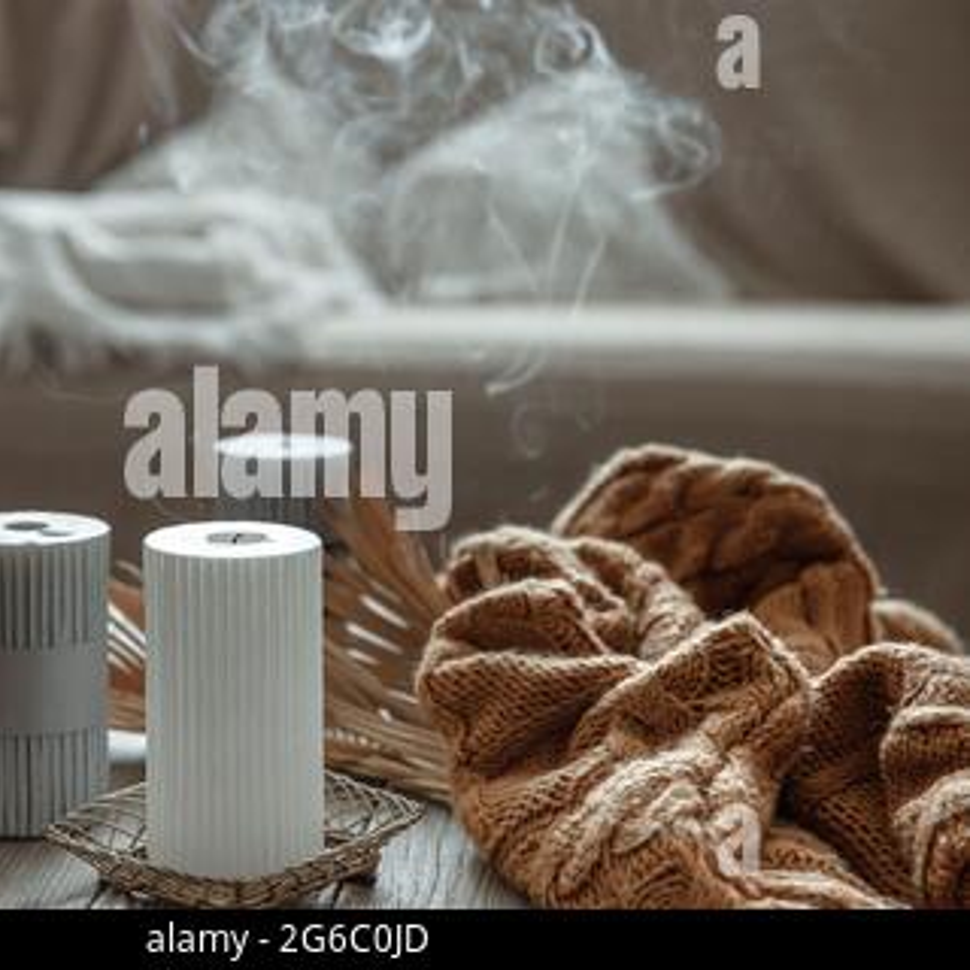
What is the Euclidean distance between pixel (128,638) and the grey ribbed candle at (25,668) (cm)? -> 16.1 centimetres
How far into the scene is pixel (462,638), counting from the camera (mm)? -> 1315 millimetres
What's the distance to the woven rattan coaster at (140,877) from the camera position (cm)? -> 125.8 centimetres
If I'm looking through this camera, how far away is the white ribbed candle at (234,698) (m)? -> 1.242 metres
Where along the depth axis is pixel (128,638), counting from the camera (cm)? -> 149.3 centimetres
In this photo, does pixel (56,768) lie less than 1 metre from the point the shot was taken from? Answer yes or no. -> No
